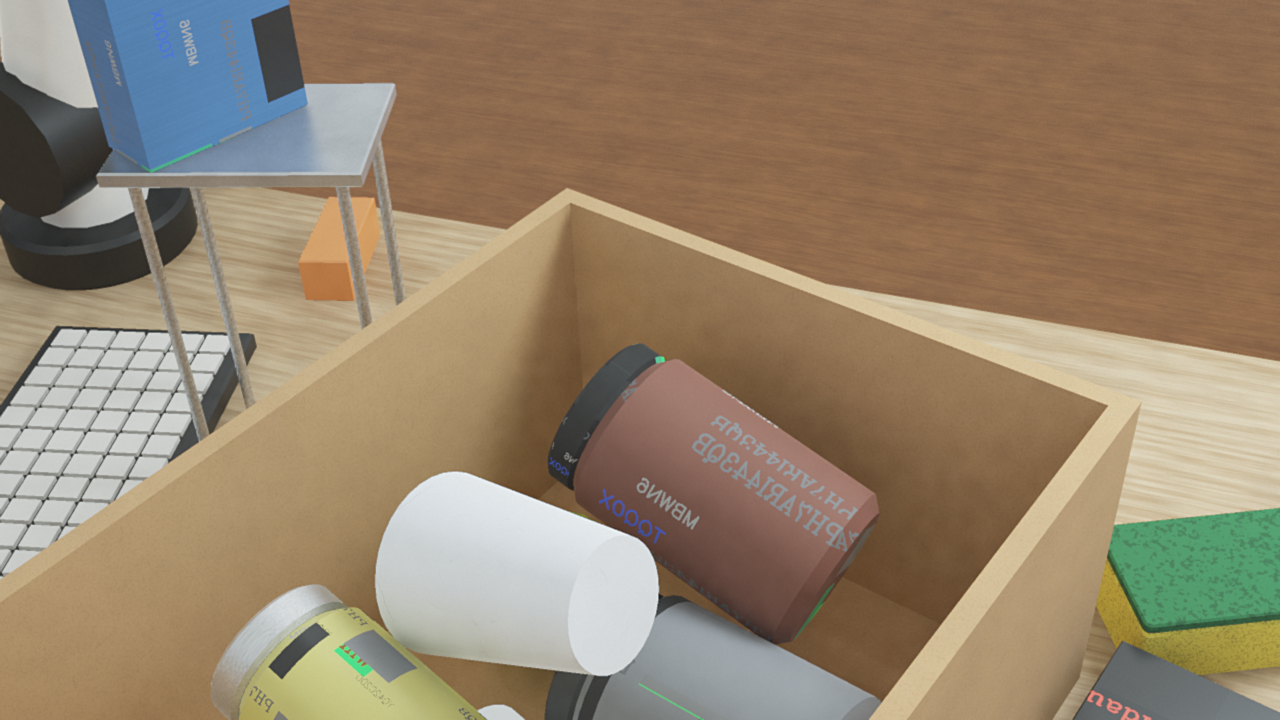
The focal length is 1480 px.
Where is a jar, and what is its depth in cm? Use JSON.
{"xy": [712, 490], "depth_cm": 62.2}
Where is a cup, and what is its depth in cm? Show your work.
Location: (512, 580)
Edges: (378, 555), (657, 590)
Size in the image = sqrt((657 - 378)**2 + (590 - 555)**2) = 281 px
Physical size ~ 10.4 cm
Distance from the camera = focal length * physical size / size in the image = 1480 * 10.4 / 281 = 54.8 cm
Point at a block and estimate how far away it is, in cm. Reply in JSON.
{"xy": [331, 254], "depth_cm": 95.9}
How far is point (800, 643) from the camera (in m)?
0.725
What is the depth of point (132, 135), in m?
0.683
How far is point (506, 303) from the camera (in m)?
0.724
